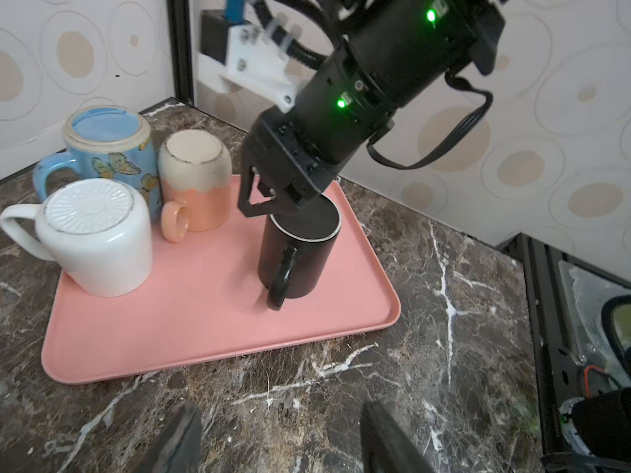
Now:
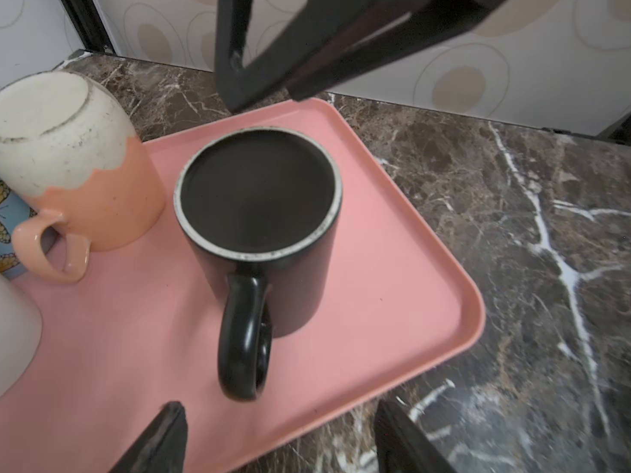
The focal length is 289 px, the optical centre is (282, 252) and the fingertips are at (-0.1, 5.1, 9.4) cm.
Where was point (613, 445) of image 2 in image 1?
[450, 389]
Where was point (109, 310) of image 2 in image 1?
[193, 262]
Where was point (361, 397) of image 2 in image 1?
[329, 334]
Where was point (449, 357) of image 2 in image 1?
[377, 328]
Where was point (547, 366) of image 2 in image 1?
[427, 348]
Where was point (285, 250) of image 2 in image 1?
[312, 240]
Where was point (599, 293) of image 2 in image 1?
[464, 322]
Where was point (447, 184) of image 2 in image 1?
[397, 247]
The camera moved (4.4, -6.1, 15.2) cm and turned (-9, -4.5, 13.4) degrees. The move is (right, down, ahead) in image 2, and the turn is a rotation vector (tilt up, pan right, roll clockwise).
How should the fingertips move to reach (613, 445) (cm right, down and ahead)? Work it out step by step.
Match in image 1: (450, 389)
Lens distortion: small
With the camera's turn undone = (450, 389) rotated by (9, 4.5, -13.4) degrees = (495, 299)
Parallax in y = 299 - 445 = -146 px
Pixels from centre = 299 - 252 = 47 px
Depth = (focal length × move down - pixels from centre × move ahead) / parallax = (289 × (-6.1) - 47 × 15.2) / (-146) = (-1762.9 - 714.4) / (-146) = -2477.3 / (-146) = 17.0 cm
Right of the camera ≈ 19.6 cm
Down from the camera ≈ 10.7 cm
Offset = (right, down, depth) - fingertips = (19.6, 10.7, 17.0) - (-0.1, 5.1, 9.4) = (19.7, 5.6, 7.6) cm
Would the fingertips close on that exact spot? no
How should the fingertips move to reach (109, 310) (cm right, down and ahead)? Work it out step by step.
Match in image 1: (193, 262)
Lens distortion: small
With the camera's turn undone = (193, 262) rotated by (9, 4.5, -13.4) degrees = (216, 235)
Parallax in x = 216 - 109 = 107 px
Pixels from centre = 216 - 282 = -66 px
Depth = (focal length × move right - pixels from centre × move ahead) / parallax = (289 × 4.4 - (-66) × 15.2) / 107 = (1271.6 - (-1003.2)) / 107 = 2274.8 / 107 = 21.3 cm
Right of the camera ≈ -12.7 cm
Down from the camera ≈ 4.0 cm
Offset = (right, down, depth) - fingertips = (-12.7, 4.0, 21.3) - (-0.1, 5.1, 9.4) = (-12.6, -1.1, 11.9) cm
Would the fingertips close on that exact spot? no
